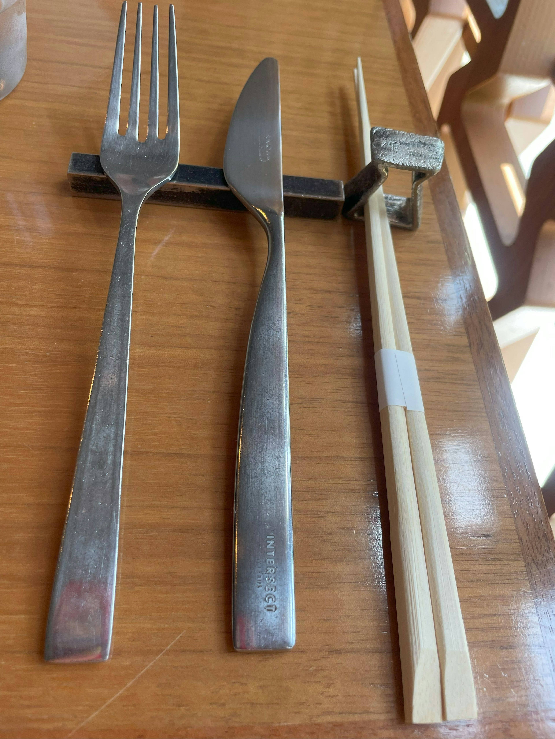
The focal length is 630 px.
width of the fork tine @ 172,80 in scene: 0.4 centimeters
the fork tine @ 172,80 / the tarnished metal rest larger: the tarnished metal rest
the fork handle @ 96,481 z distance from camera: 16.6 centimeters
